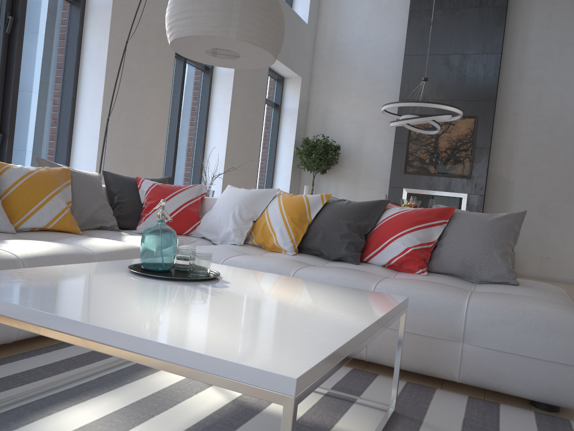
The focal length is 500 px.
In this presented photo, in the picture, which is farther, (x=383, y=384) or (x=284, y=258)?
(x=284, y=258)

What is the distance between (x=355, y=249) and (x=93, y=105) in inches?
124

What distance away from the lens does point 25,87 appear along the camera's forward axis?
4479 mm

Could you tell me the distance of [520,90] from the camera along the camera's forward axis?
7861 millimetres

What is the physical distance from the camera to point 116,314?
1152 mm

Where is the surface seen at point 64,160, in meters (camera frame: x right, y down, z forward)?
(-2.16, -0.53, 4.82)

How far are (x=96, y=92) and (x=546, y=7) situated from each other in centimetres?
690

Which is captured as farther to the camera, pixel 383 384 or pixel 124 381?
pixel 383 384

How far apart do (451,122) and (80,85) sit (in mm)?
5592

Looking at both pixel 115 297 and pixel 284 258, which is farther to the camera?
pixel 284 258

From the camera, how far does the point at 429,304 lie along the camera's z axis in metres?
2.19

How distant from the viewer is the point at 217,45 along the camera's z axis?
7.87 feet

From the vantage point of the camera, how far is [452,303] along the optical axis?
2.16m

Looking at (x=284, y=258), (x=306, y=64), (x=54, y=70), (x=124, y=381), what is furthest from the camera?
(x=306, y=64)

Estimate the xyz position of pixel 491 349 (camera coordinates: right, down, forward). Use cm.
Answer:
(85, 56, 207)

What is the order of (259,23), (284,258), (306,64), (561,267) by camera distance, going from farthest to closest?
(306,64), (561,267), (284,258), (259,23)

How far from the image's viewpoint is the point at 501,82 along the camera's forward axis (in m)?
7.97

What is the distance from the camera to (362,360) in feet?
8.21

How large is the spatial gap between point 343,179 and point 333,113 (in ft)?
4.04

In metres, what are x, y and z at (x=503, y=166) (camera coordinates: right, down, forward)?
(3.45, -0.78, 7.94)

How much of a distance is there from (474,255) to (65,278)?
6.91ft

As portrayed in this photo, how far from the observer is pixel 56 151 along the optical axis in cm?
485

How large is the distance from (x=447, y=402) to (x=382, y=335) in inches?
15.4
